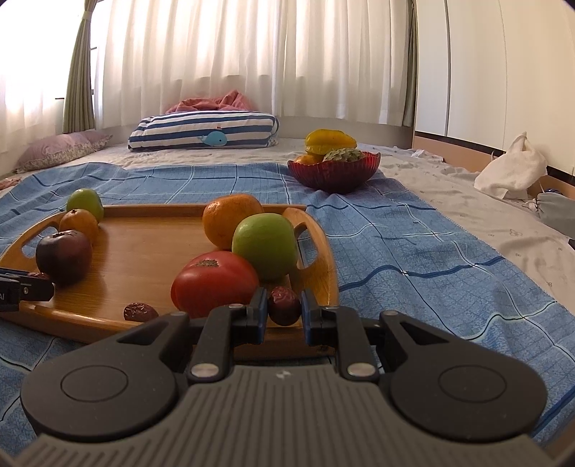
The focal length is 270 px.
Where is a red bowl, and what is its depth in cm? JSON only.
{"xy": [340, 177], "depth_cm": 53.1}
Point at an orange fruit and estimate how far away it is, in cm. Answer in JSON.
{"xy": [224, 213], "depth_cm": 25.4}
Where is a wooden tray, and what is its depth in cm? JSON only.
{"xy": [134, 266], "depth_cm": 23.9}
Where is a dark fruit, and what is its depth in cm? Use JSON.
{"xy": [63, 253], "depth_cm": 17.7}
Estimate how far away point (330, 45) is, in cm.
141.2
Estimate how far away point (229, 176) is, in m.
0.599
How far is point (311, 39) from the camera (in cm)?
139.1
